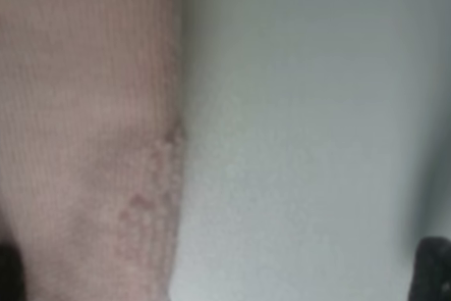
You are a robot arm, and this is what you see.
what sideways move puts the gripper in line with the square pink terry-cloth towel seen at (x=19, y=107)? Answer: Probably 3.1 centimeters to the left.
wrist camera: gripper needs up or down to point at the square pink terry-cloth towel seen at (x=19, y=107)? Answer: Move up in the image.
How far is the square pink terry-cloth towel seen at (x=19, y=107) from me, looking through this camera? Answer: About 9.7 centimeters.
